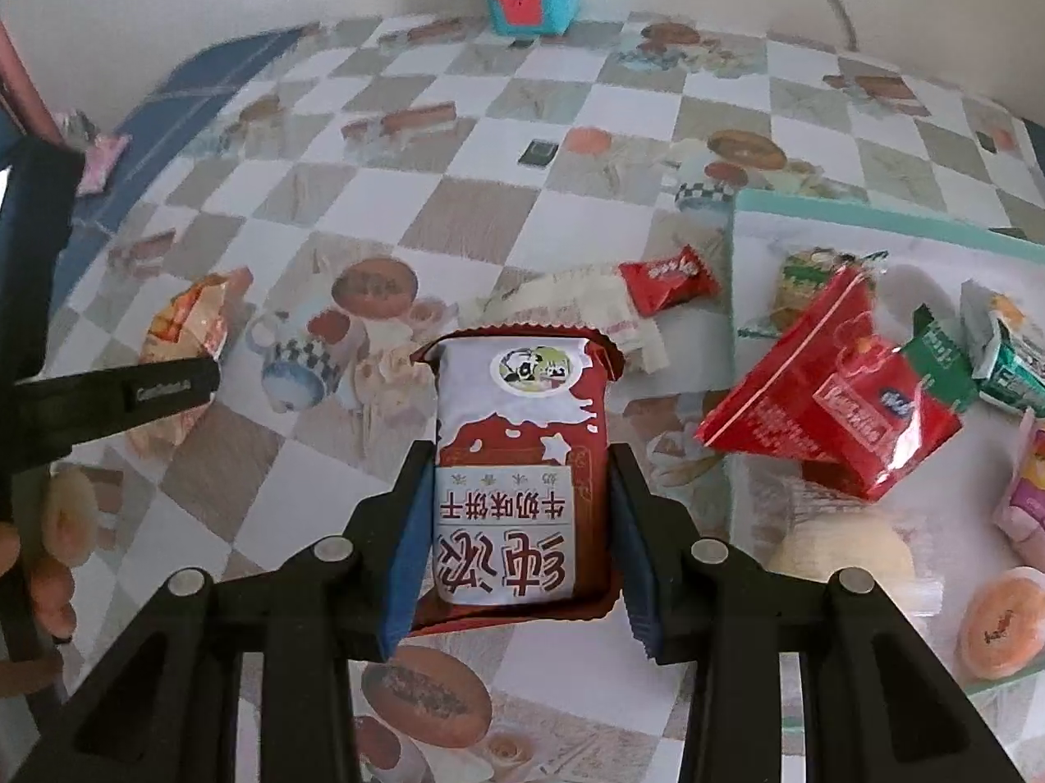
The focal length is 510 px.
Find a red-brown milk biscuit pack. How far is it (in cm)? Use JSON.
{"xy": [521, 393], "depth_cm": 11.5}
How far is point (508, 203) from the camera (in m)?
0.288
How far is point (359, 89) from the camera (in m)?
0.402
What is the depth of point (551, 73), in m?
0.366
